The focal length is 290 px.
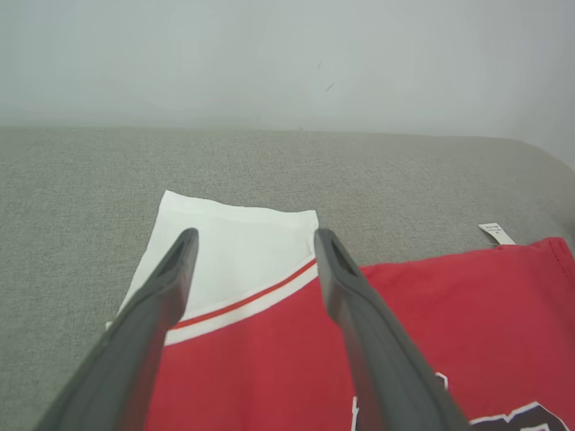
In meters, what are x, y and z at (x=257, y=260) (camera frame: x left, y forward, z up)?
(0.022, 0.215, -0.034)

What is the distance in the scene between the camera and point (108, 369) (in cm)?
5.5

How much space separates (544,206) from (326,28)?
37.4 centimetres

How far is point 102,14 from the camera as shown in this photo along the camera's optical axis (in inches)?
12.73

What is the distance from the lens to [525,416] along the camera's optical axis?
20.0cm

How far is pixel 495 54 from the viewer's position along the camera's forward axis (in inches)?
21.81

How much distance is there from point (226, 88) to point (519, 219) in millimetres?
421

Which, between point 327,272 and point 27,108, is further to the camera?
point 27,108

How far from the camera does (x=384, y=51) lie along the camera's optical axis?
0.484 meters

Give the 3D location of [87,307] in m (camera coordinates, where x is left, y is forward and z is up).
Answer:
(0.123, 0.166, -0.058)

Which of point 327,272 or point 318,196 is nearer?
point 327,272

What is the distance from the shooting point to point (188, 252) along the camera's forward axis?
0.089 m

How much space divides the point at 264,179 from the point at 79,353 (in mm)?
197

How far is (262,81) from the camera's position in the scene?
17.99 inches

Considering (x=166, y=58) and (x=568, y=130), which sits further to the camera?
(x=568, y=130)

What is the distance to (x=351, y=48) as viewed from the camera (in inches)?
18.20

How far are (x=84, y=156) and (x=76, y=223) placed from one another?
84mm
